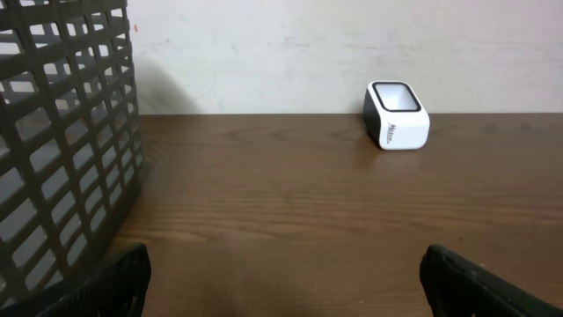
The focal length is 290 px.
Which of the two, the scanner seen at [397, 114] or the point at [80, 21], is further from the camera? Farther: the scanner seen at [397, 114]
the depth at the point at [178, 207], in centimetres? Maybe 36.4 cm.
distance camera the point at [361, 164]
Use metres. It's about 0.462 m away.
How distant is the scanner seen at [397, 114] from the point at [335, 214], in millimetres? About 219 mm.
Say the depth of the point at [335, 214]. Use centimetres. That's 36.0 cm.
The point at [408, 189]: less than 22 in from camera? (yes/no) yes
